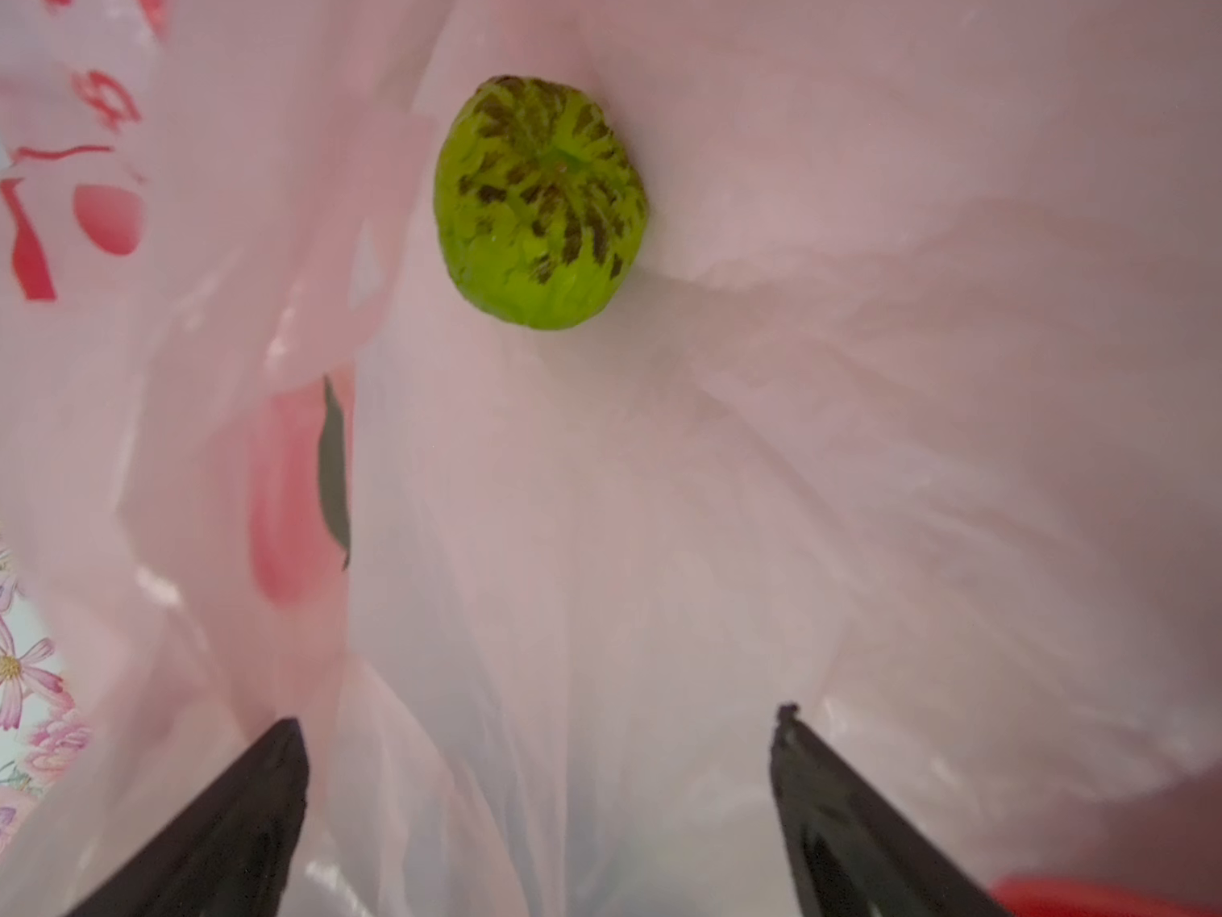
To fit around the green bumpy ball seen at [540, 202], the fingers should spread 64 mm.
